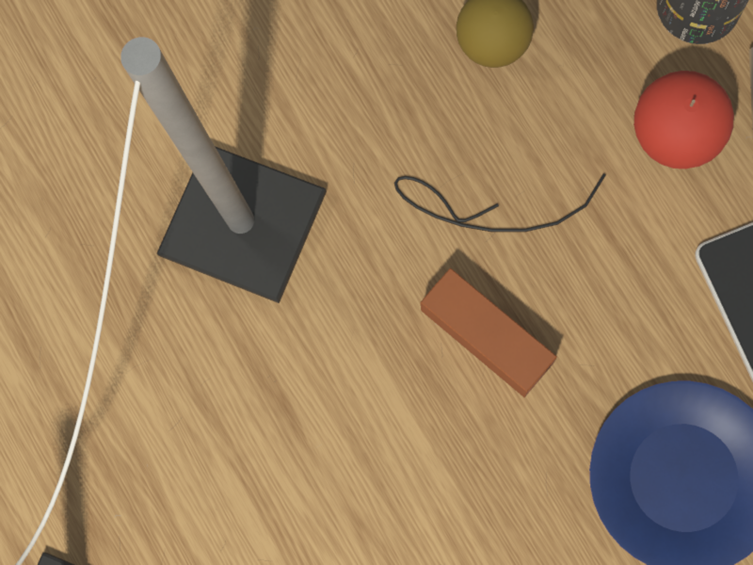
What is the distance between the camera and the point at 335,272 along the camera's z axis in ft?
3.858

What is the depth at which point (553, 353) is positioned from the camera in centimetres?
115.2

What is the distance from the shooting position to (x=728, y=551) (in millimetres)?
1099

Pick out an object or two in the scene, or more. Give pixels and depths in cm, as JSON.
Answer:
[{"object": "ball", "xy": [494, 31], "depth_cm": 114.5}]

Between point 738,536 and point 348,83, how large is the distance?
1.663ft

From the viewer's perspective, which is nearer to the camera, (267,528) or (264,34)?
(267,528)

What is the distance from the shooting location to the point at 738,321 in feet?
3.743

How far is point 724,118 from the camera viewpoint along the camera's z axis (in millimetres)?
1117

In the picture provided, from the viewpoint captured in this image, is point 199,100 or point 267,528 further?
point 199,100

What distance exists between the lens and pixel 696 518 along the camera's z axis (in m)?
1.115

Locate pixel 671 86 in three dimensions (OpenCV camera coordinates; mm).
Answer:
(242, -161, 1121)

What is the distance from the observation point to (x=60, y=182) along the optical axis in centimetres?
120.5

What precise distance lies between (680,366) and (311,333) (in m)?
0.312

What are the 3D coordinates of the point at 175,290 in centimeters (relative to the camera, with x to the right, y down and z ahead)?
(-17.4, 0.7, 118.0)

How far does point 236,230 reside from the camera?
1.161m

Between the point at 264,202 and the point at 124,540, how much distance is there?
1.008ft

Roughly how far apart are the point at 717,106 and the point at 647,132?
0.060m

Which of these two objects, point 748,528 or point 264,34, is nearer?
point 748,528
